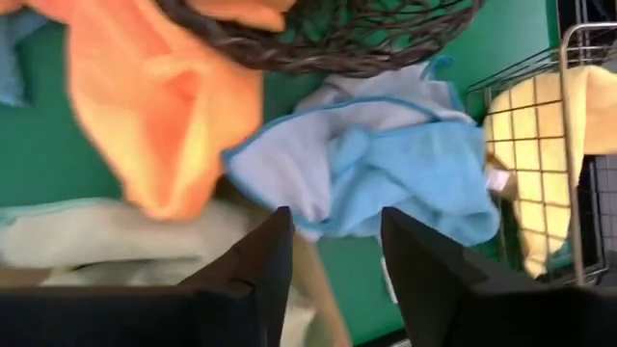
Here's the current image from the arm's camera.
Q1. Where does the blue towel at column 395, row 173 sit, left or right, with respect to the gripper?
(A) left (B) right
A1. B

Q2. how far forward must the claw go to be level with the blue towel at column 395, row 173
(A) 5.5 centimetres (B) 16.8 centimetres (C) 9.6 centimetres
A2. B

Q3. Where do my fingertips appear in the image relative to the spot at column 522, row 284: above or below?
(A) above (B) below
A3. A

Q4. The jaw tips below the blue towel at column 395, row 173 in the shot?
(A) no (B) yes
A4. B

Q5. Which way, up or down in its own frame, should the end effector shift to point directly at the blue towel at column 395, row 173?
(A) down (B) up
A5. A

